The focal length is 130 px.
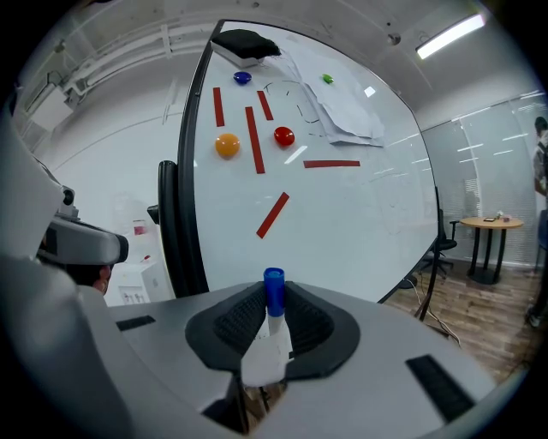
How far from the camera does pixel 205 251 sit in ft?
0.443

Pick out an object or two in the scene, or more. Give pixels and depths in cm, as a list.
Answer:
- blue cap (272,301): 10.0 cm

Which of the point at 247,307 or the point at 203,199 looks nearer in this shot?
the point at 247,307

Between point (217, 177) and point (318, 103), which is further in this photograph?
point (318, 103)

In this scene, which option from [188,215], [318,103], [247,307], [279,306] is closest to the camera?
[247,307]

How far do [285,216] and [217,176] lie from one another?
97 millimetres

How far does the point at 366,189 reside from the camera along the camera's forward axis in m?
0.217

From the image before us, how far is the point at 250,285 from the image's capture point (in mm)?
97

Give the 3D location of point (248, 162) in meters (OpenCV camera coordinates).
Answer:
(-0.033, -0.070, 0.152)

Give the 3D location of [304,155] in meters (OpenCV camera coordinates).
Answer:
(0.042, -0.092, 0.175)

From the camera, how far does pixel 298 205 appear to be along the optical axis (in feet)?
0.560

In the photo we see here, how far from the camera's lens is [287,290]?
98mm

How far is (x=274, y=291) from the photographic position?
0.328 ft

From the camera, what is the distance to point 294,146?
171mm

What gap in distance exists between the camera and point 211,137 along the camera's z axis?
13.7 centimetres

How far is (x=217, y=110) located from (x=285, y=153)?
116mm

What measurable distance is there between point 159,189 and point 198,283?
11.4 cm
